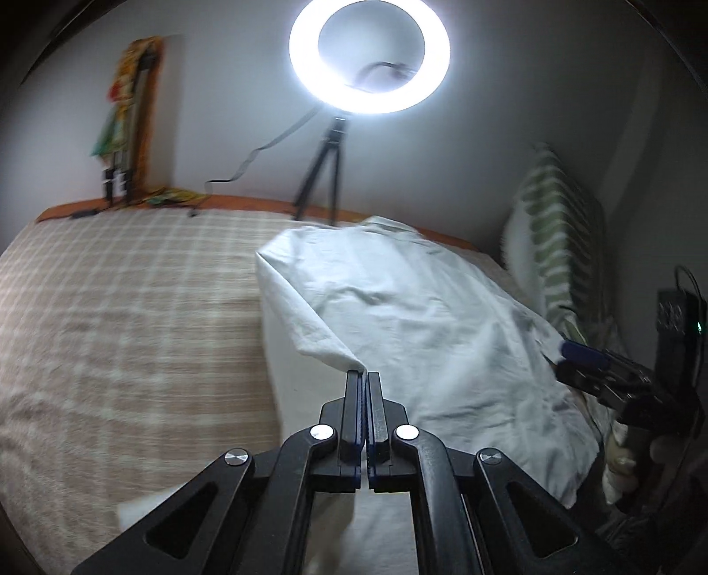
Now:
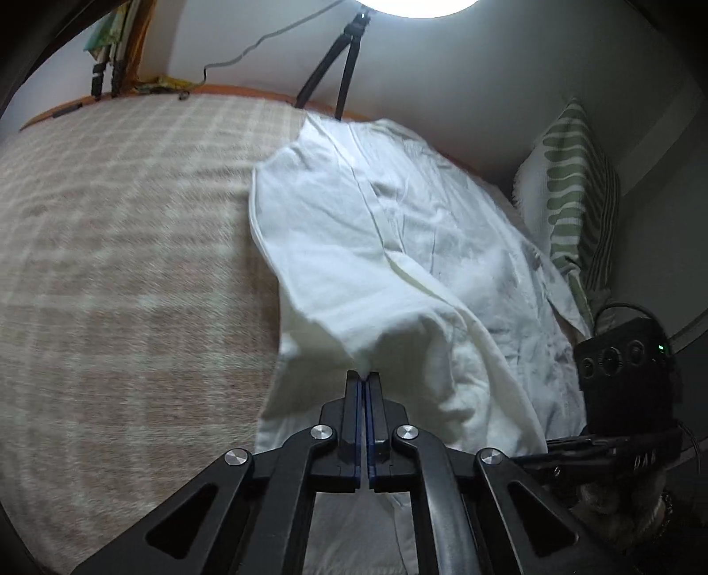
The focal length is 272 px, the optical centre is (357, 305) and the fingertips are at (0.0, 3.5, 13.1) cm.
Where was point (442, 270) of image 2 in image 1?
[436, 362]
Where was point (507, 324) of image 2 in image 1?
[499, 395]
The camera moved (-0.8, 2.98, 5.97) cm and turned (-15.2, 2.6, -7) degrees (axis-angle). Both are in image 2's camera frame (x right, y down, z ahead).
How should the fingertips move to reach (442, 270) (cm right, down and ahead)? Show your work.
Match in image 1: (436, 362)
Lens distortion: too large to triangulate
Depth by eye ≈ 25.8 cm
Right of the camera ≈ 8.4 cm
Down from the camera ≈ -3.5 cm
Offset = (right, down, depth) - fingertips = (8.4, -3.5, 25.8) - (0.0, 3.5, 13.1) = (8.4, -7.0, 12.7) cm
Between the fingers? no
